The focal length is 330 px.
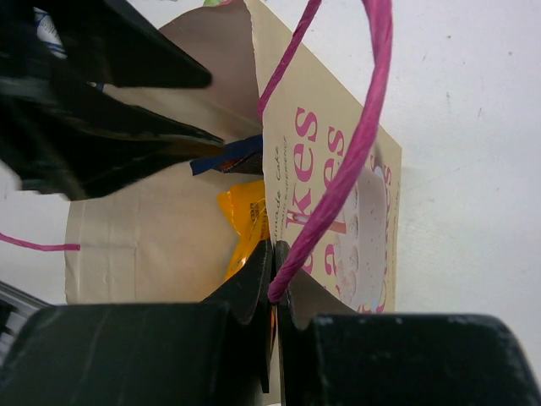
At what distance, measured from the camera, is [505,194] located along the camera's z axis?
388 millimetres

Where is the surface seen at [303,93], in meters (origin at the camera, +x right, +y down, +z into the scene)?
(0.015, -0.065, 0.189)

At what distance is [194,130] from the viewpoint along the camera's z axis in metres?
0.173

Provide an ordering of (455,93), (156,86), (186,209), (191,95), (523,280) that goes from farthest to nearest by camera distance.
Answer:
1. (455,93)
2. (523,280)
3. (186,209)
4. (191,95)
5. (156,86)

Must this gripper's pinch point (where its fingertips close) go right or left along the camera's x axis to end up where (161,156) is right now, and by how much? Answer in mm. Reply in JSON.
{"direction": "left", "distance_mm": 62}

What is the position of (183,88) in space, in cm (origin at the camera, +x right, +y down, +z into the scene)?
(-5.8, -7.3, 20.3)

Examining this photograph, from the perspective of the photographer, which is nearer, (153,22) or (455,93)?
(455,93)

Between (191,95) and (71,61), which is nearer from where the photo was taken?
(71,61)

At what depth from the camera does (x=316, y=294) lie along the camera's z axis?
85 mm

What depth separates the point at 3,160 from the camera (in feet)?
0.439

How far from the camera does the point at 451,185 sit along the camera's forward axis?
0.400 m

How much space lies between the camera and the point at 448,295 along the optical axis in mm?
382

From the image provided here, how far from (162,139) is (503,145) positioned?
40.7cm

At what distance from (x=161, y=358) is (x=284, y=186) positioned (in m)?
0.135

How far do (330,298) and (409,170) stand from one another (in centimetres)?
37.0

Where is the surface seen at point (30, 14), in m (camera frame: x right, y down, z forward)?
(-0.104, -0.081, 0.138)

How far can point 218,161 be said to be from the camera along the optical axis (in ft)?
0.948

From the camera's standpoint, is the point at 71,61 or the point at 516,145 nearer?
the point at 71,61

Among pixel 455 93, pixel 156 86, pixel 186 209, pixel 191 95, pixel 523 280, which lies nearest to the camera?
pixel 156 86

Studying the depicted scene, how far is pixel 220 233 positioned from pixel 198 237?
0.074 ft

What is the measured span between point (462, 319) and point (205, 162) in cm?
27.5

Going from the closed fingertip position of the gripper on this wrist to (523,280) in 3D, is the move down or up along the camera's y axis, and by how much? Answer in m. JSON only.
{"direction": "down", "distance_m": 0.064}

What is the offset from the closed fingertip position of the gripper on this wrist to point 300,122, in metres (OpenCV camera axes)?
(0.014, -0.065, 0.034)

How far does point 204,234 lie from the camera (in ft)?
1.037

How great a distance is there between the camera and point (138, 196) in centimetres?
27.3

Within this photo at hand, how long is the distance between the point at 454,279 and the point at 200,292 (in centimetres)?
28.7

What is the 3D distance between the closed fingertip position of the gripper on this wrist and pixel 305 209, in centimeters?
4.0
